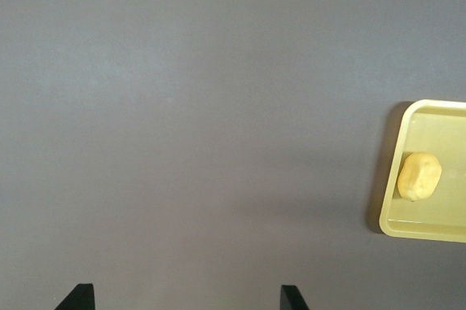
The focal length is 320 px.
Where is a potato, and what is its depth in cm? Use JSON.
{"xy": [419, 175], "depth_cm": 57.4}
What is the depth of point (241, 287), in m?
0.688
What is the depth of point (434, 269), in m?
0.656
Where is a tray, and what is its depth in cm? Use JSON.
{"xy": [432, 124], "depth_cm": 58.8}
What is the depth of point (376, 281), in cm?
66.9
